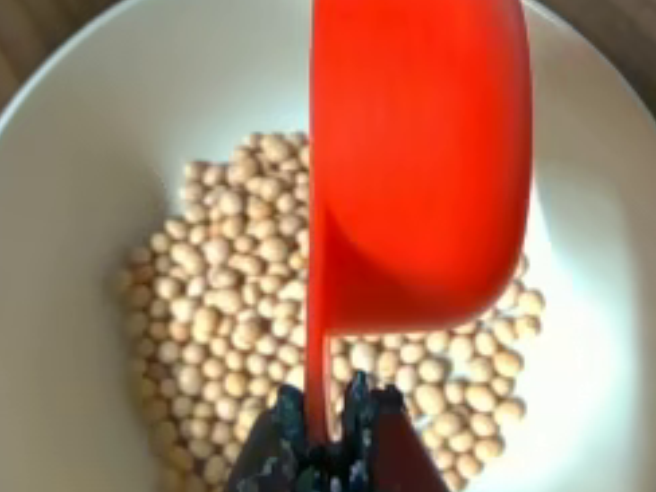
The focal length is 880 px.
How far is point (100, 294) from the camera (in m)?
0.244
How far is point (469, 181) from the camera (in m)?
0.095
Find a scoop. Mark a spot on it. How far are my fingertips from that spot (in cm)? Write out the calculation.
Where the fingertips would meet: pixel (304, 482), depth ≈ 9.5 cm
Scoop: pixel (418, 49), depth ≈ 9.8 cm
Ahead = object depth - fingertip depth = 9.8 - 9.5 = 0.3 cm
Right of the fingertips ≈ 1.3 cm
Down from the fingertips ≈ -4.7 cm
Distance = √(ahead² + right² + down²) = √(0.3² + 1.3² + (-4.7)²) = 4.9 cm
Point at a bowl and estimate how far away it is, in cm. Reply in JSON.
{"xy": [181, 73], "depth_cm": 24.1}
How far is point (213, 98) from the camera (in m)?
0.252
